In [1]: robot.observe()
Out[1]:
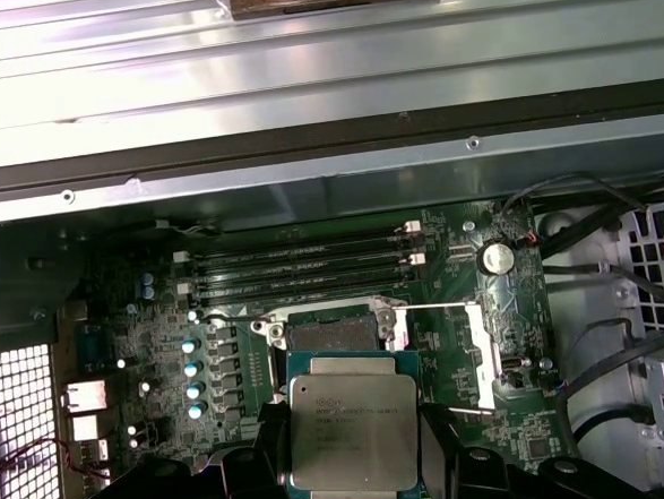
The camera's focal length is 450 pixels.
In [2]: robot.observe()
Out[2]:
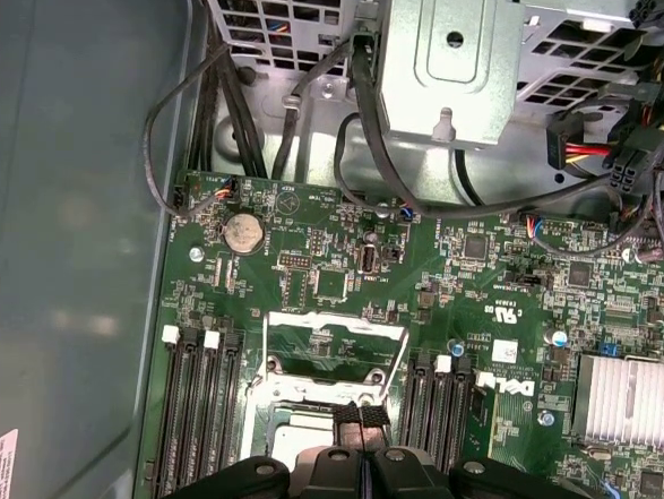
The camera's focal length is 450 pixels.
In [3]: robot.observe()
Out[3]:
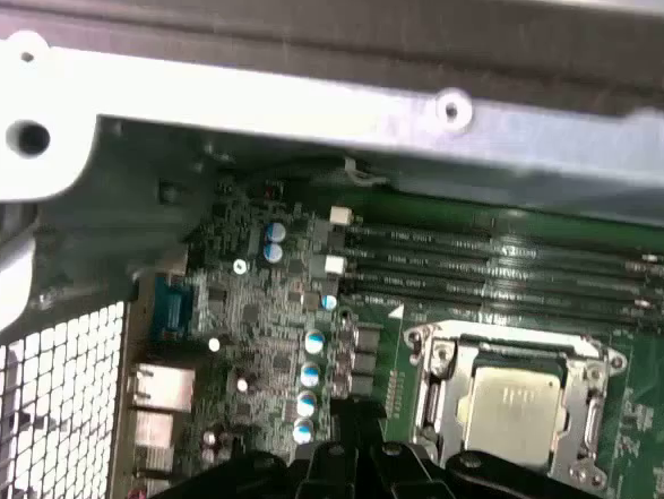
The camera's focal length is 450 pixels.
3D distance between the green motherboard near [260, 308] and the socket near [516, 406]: 12.5 centimetres
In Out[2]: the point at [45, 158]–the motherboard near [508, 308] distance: 21.7 centimetres
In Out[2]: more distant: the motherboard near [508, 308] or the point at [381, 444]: The motherboard near [508, 308]
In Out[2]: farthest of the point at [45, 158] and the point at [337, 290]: The point at [337, 290]
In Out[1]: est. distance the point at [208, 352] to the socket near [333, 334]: 8.2 centimetres
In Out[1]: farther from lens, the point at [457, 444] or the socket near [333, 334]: The socket near [333, 334]
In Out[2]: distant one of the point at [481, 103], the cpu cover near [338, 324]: The cpu cover near [338, 324]
